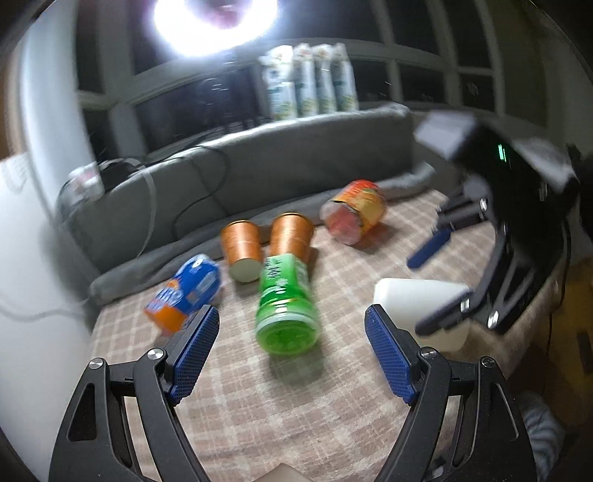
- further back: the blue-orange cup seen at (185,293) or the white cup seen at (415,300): The blue-orange cup
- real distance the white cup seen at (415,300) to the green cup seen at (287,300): 122mm
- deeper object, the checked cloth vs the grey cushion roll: The grey cushion roll
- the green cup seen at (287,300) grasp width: 56mm
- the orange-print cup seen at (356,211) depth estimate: 335mm
